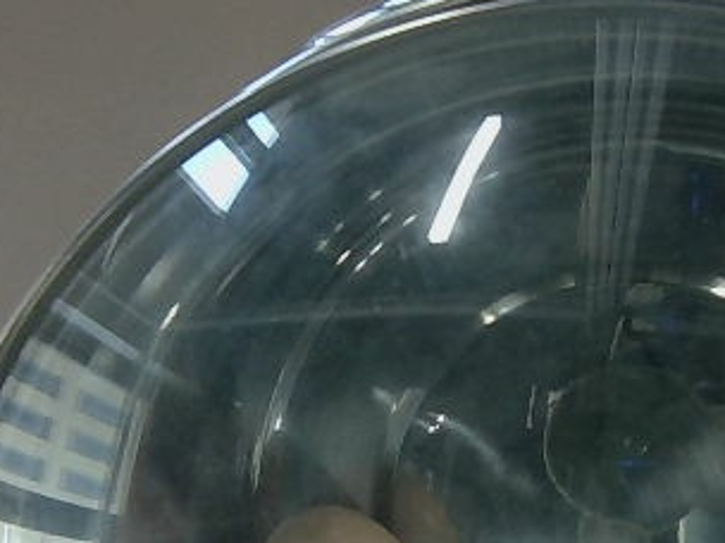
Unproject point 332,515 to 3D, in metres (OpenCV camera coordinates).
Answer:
(-0.007, 0.058, 0.262)

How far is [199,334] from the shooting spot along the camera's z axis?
217 mm

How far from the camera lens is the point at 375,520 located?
265 millimetres

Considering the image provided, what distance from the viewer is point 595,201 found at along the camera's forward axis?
0.244 metres

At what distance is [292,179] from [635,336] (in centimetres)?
10.5

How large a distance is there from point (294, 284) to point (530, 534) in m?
0.099

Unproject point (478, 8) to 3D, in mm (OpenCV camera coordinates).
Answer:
(19, -43, 185)

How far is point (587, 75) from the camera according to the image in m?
0.200

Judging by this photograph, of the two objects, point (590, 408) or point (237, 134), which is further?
point (590, 408)

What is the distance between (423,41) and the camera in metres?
0.189

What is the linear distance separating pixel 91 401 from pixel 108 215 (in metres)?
0.036

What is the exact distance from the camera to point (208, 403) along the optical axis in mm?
228

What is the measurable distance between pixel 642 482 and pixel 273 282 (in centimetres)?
11.2

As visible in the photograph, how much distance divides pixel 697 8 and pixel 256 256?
9.2cm

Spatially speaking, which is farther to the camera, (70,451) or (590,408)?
(590,408)

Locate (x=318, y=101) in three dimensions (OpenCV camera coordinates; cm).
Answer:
(-0.7, -2.9, 19.6)

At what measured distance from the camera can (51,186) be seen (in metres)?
0.352

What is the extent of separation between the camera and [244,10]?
13.07 inches

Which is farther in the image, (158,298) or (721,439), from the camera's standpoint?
(721,439)

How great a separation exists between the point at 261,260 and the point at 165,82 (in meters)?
0.140

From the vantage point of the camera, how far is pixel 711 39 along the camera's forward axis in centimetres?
18.3
